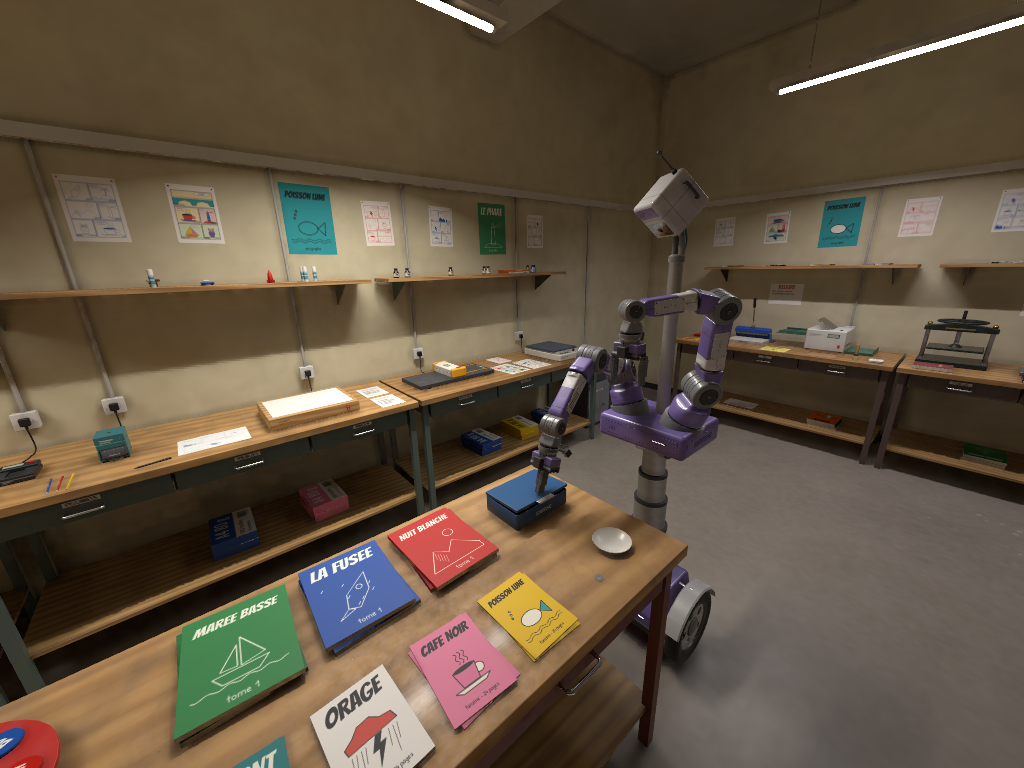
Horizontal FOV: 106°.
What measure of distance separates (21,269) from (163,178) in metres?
0.75

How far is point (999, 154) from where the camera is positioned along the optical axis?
9.504 feet

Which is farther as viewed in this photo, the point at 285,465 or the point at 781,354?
the point at 781,354

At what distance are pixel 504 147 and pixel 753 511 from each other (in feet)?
11.45

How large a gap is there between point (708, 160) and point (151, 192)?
495.3cm

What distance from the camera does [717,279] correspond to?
4.56 meters

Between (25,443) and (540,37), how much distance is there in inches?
175.71

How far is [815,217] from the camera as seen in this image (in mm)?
3773

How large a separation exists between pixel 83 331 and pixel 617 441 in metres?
3.86

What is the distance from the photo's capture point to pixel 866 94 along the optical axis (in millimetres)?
3349

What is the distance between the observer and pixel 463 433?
3710 millimetres

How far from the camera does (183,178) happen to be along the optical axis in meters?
2.10

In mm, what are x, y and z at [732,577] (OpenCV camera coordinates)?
(1243, 1091, 2194)

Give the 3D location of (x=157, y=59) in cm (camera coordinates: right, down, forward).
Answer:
(-177.7, -162.7, 195.1)

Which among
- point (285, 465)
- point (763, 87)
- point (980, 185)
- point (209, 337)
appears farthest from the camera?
point (763, 87)

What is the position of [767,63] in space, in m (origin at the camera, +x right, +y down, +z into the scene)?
(2.501, -3.137, 3.810)

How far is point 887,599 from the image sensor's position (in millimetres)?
2029

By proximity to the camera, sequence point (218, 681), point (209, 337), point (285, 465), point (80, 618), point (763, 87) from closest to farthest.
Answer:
point (218, 681) → point (80, 618) → point (209, 337) → point (285, 465) → point (763, 87)

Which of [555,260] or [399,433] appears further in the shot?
[555,260]

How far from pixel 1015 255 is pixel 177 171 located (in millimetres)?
5651

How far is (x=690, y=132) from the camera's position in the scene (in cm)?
445.8

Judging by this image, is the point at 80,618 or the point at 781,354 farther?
the point at 781,354

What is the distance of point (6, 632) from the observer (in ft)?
5.11
